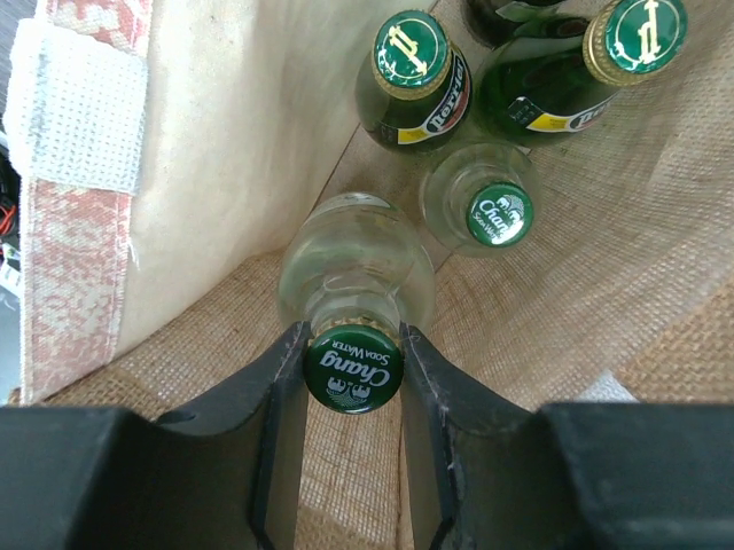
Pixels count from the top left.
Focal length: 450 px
the gold-capped green bottle located at [574, 69] camera distance (centimetres) = 17.6
the canvas bag located at [219, 159] camera distance (centimetres) = 17.9
the green-capped green bottle located at [412, 71] camera distance (centimetres) = 15.1
point [130, 169] camera distance (centimetres) = 13.9
point [343, 249] camera distance (centimetres) = 15.9
